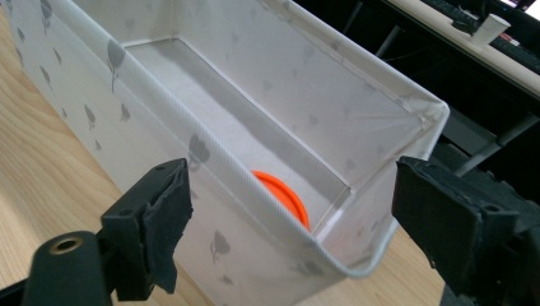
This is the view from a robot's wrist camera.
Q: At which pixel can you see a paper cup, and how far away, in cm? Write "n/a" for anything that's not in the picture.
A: (492, 28), 94.8 cm
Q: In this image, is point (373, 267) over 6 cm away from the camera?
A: Yes
